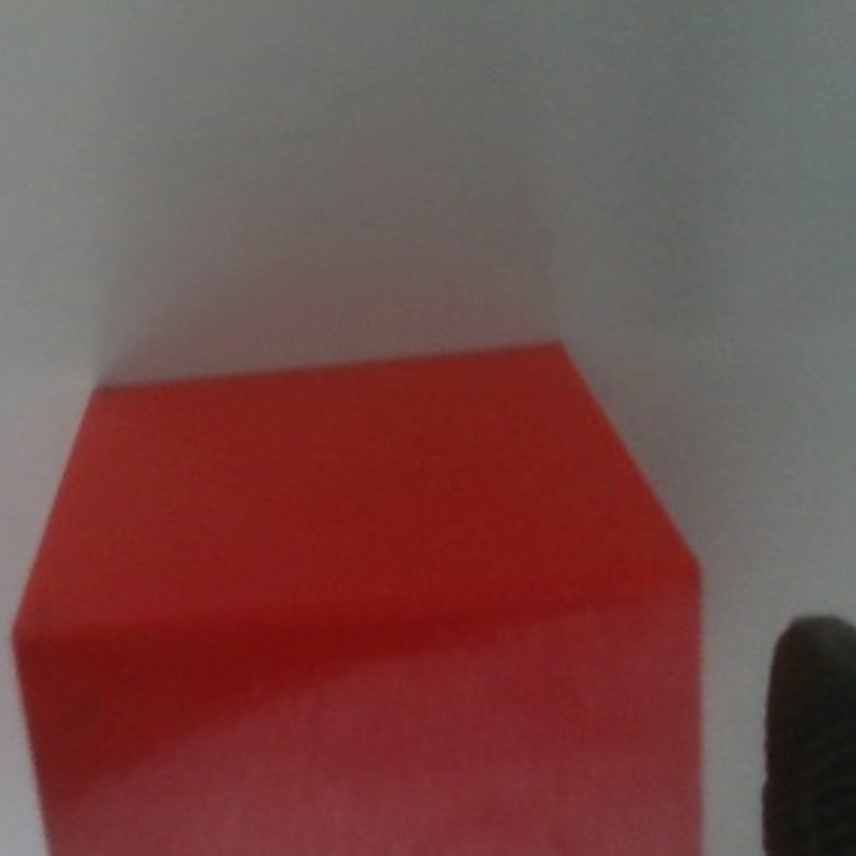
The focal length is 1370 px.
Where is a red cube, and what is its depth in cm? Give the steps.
Position in the image: (364, 639)
Endpoints: (16, 639), (700, 639)
Size in pixels = 700 − 16 = 684 px
Real size ≈ 4.8 cm
Depth = focal length × real size ÷ size in pixels = 1370 × 4.8 ÷ 684 = 9.6 cm
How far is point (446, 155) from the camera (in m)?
0.132
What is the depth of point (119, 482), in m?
0.118
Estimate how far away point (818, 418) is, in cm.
14.2
